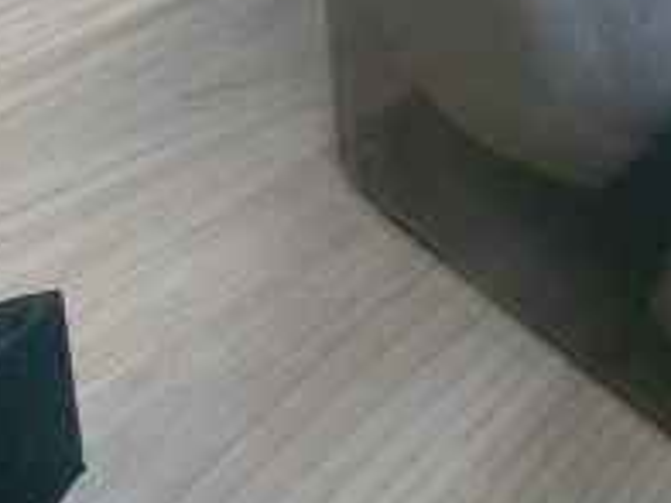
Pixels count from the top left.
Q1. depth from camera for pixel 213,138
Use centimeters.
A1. That's 22.7 cm.

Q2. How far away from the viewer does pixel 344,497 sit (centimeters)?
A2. 15.7 cm or so.

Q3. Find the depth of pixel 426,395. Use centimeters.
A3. 17.4 cm from the camera.

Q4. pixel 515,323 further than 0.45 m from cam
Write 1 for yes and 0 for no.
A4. 0

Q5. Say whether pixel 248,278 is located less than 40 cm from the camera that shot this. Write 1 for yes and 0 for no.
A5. 1

